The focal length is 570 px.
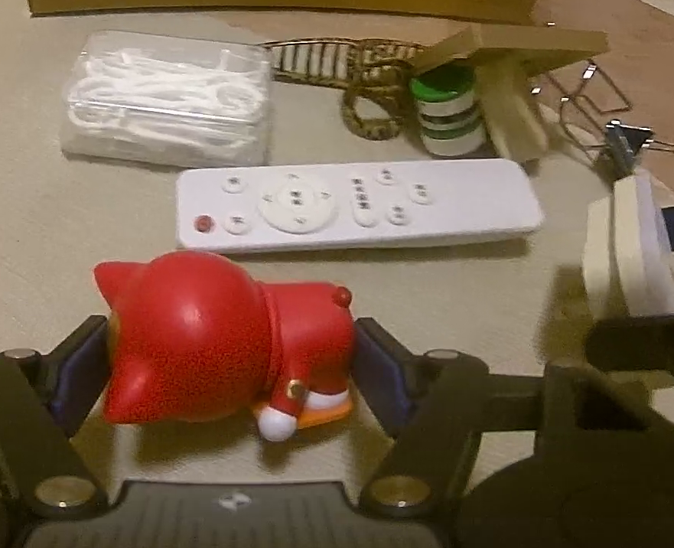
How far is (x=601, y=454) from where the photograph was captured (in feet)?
0.232

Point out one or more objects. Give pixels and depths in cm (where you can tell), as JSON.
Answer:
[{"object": "white remote", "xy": [356, 206], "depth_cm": 20.9}, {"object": "green-and-white striped jar", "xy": [448, 118], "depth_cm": 24.1}, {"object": "patterned band", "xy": [372, 87]}]

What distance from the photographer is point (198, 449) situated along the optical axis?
0.524 feet

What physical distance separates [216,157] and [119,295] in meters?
0.097

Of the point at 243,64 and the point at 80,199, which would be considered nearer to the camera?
the point at 80,199

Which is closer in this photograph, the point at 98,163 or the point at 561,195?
the point at 98,163

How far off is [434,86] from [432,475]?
200 mm

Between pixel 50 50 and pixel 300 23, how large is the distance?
141 mm

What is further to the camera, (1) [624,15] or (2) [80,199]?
(1) [624,15]

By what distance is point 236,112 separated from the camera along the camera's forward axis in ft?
0.694

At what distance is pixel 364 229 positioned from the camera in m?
0.206

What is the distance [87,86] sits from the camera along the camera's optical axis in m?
0.202

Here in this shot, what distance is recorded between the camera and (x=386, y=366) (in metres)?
0.122

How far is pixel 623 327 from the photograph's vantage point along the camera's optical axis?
0.535ft

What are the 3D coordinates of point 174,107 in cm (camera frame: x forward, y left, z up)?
(20.7, 6.2, 6.4)

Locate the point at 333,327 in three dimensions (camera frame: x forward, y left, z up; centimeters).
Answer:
(14.0, 0.1, -1.3)

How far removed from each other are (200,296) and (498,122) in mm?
177

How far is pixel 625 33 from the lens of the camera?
41.7cm
